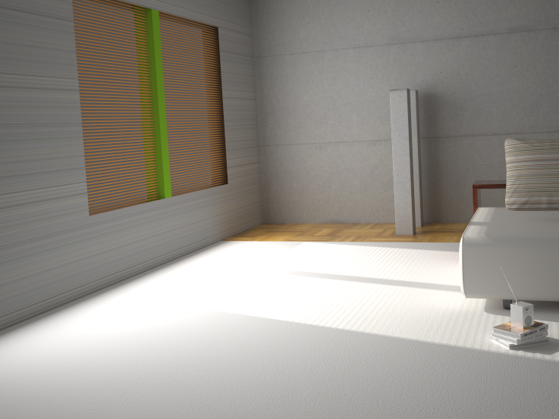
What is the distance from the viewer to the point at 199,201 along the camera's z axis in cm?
765

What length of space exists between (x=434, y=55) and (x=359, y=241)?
8.57 ft

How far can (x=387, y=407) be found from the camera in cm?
317

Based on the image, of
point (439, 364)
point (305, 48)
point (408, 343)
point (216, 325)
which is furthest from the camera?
point (305, 48)

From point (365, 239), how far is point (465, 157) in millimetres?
1778

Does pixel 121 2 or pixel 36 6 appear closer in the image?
pixel 36 6

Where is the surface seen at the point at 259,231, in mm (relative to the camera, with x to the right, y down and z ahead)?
(-255, 283, 8726)

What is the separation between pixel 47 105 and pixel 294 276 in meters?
2.52

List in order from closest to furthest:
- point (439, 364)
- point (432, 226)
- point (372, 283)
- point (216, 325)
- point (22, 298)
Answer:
point (439, 364) → point (216, 325) → point (22, 298) → point (372, 283) → point (432, 226)

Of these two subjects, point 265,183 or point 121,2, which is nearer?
point 121,2

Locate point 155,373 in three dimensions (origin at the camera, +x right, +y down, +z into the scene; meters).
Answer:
(-0.69, 0.91, 3.80)

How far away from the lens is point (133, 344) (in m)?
4.33

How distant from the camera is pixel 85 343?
14.5 feet

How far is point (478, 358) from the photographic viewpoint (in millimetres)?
3718

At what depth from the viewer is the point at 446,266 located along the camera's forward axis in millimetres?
6050

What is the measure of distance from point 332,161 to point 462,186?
1716 millimetres

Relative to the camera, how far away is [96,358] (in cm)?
411

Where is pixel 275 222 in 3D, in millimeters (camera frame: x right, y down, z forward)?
(-52, 177, 9365)

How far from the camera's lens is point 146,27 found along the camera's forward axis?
6.75 m

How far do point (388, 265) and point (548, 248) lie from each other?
78.9 inches

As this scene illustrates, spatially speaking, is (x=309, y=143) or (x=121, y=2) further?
(x=309, y=143)

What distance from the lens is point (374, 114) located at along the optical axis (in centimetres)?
867

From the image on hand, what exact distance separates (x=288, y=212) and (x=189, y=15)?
3.10 m
